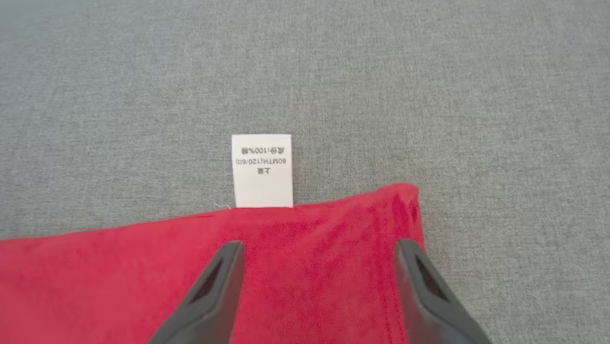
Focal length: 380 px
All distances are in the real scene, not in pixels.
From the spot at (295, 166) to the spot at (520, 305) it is 0.117 m.
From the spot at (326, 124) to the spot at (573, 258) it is 0.128 m.
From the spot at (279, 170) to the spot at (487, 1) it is 0.159 m.
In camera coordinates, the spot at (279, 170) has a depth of 0.168 m.
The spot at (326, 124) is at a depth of 0.194 m.
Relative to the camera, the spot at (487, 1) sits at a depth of 0.224 m.
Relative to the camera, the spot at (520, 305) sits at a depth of 0.141 m.
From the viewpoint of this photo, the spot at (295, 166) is 0.185 m away.
